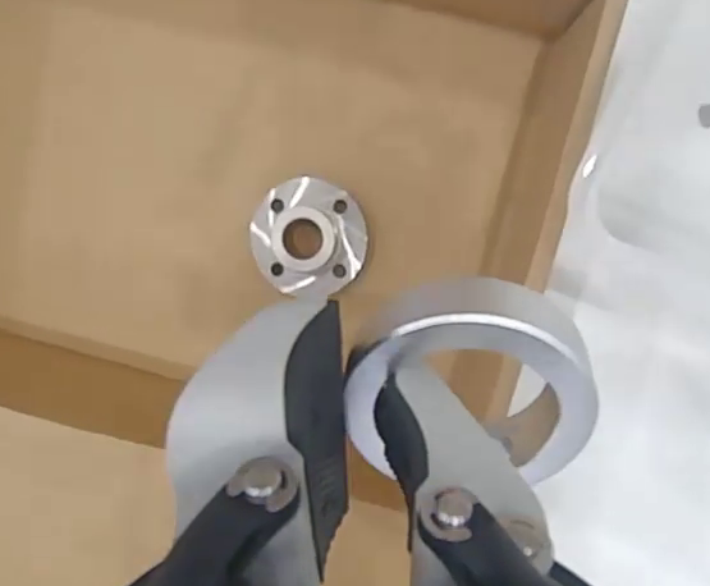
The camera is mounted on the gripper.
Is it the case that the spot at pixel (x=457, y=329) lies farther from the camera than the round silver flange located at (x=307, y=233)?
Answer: No.
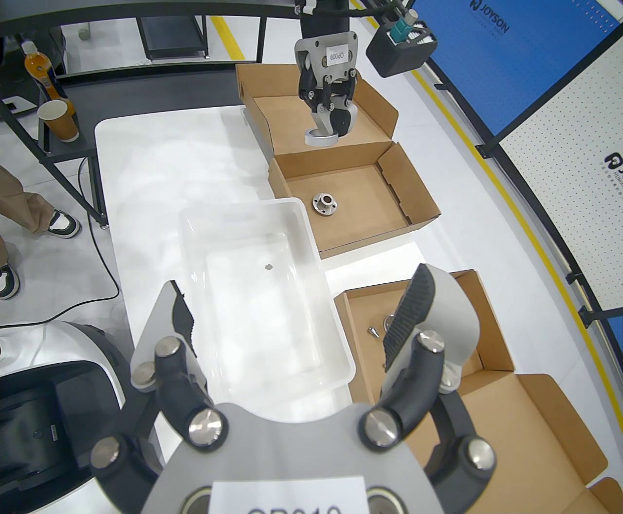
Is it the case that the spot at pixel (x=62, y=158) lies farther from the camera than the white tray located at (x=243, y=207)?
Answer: Yes.
